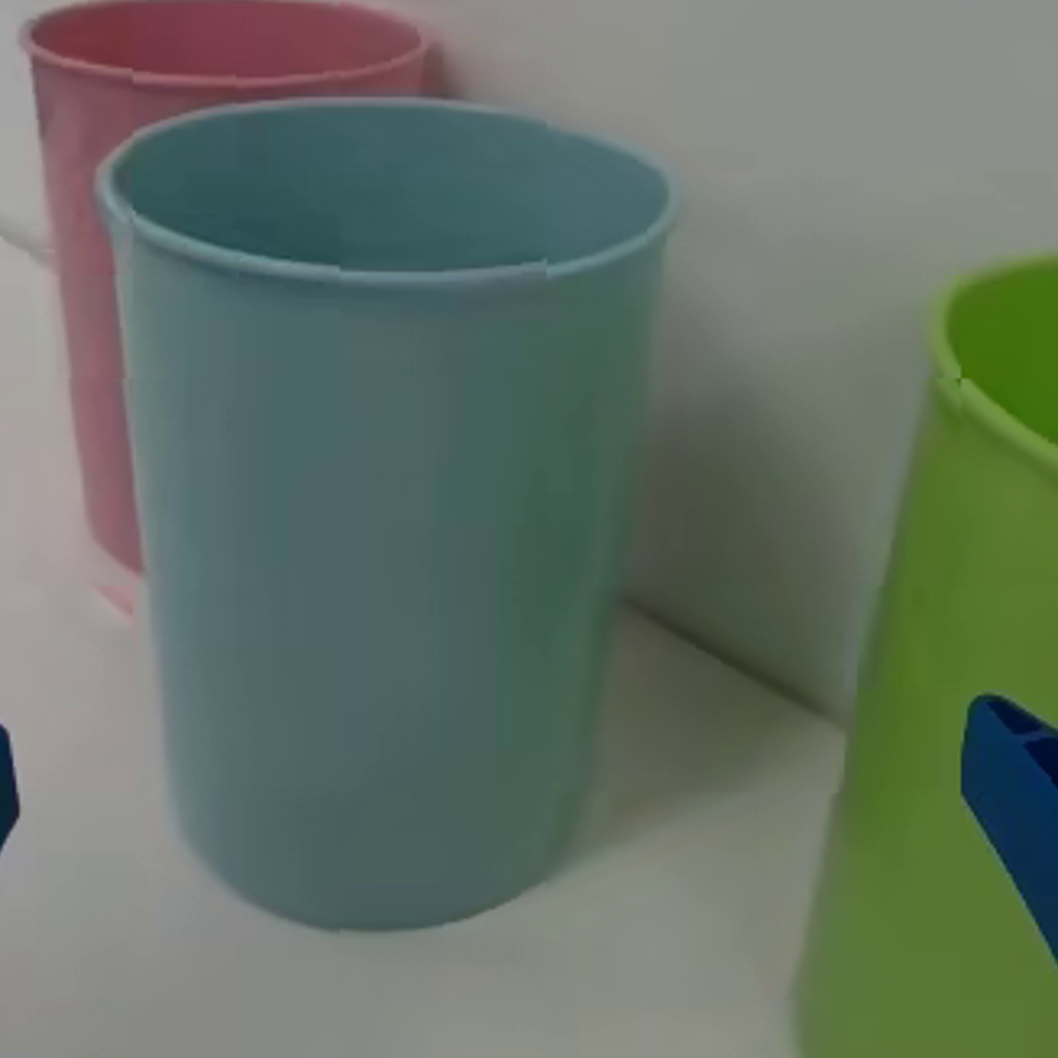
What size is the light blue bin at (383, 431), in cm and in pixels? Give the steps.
Real size ~ 26.7 cm
Edge pixels: (386, 101), (386, 926)
Size in pixels = 926 - 101 = 825 px
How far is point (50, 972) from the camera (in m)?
0.374
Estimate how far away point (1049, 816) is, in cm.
12.4
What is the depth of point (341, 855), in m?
0.381
